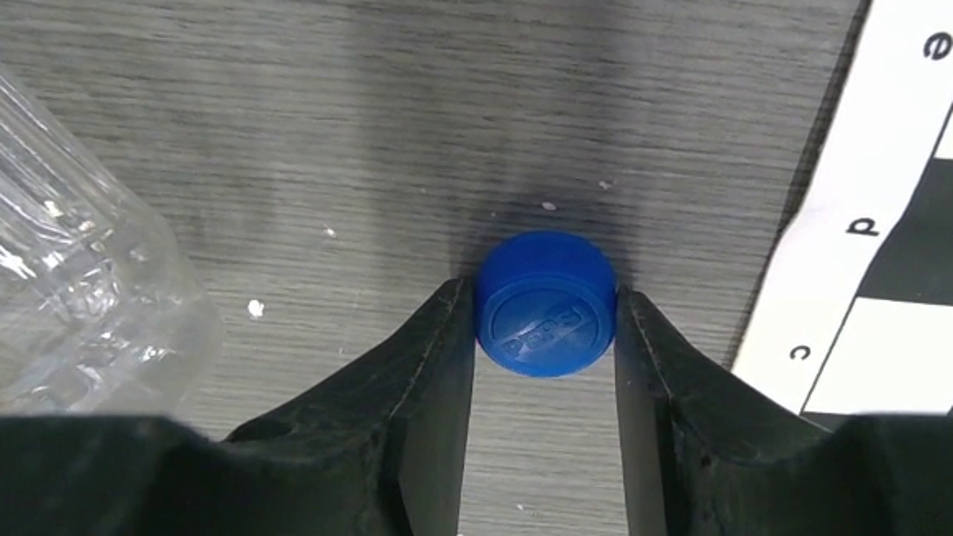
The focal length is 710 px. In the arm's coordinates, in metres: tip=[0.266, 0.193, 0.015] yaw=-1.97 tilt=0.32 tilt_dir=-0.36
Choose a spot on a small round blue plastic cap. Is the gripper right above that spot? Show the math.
Small round blue plastic cap: pixel (547, 282)
Where the gripper would land: (543, 303)
Error right in the picture ≈ 0.002 m
Error up in the picture ≈ 0.012 m
Picture right, in the arm's axes = (cos(yaw), sin(yaw)) = (cos(-1.97), sin(-1.97)) = (-0.389, -0.921)
Picture up, in the arm's axes = (-sin(yaw), cos(yaw)) = (0.921, -0.389)
Move = error right × picture right + error up × picture up = 0.002 × (-0.389, -0.921) + 0.012 × (0.921, -0.389) = (0.010, -0.007) m
New position = tip + move = (0.266, 0.193) + (0.010, -0.007) = (0.276, 0.186) m
Length of the move = √(0.010² + (-0.007)²) = 0.012 m
Lined up (within 0.02 m)? 0.012 < 0.02, so yes
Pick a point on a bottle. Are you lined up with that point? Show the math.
Bottle: pixel (40, 312)
Where the gripper would land: (543, 303)
Error right in the picture ≈ -0.112 m
Error up in the picture ≈ -0.007 m
Picture right, in the arm's axes = (cos(yaw), sin(yaw)) = (cos(-1.97), sin(-1.97)) = (-0.389, -0.921)
Picture up, in the arm's axes = (-sin(yaw), cos(yaw)) = (0.921, -0.389)
Move = error right × picture right + error up × picture up = -0.112 × (-0.389, -0.921) + (-0.007) × (0.921, -0.389) = (0.037, 0.106) m
New position = tip + move = (0.266, 0.193) + (0.037, 0.106) = (0.303, 0.299) m
Length of the move = √(0.037² + 0.106²) = 0.112 m
Lined up (within 0.02 m)? 0.112 ≥ 0.02, so no
